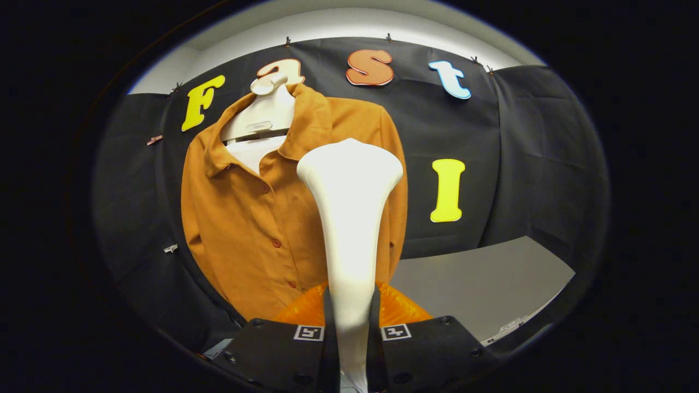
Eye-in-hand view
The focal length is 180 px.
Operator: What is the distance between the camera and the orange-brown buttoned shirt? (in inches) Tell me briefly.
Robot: I'd say 9.9 inches.
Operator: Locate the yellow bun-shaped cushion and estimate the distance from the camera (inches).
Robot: No yellow bun-shaped cushion in view, so I can't say.
